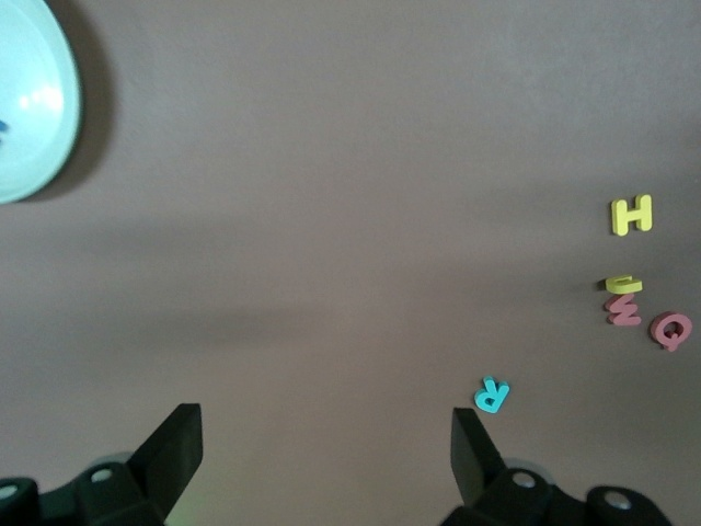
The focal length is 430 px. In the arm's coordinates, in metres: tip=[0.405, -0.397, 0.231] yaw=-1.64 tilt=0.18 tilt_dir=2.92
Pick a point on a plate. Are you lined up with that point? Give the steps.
Plate: pixel (39, 87)
Where the gripper would land: (349, 267)
Offset right in the image ≈ -0.250 m
Offset up in the image ≈ 0.161 m
Image right, in the arm's axes = (cos(yaw), sin(yaw)) = (cos(-1.64), sin(-1.64)) = (-0.069, -0.998)
Image up, in the arm's axes = (-sin(yaw), cos(yaw)) = (0.998, -0.069)
Move = offset right × image right + offset up × image up = -0.250 × (-0.069, -0.998) + 0.161 × (0.998, -0.069) = (0.178, 0.238) m
New position = tip + move = (0.405, -0.397) + (0.178, 0.238) = (0.583, -0.159) m
Length of the move = √(0.178² + 0.238²) = 0.297 m
Lined up (within 0.02 m)? 0.297 ≥ 0.02, so no
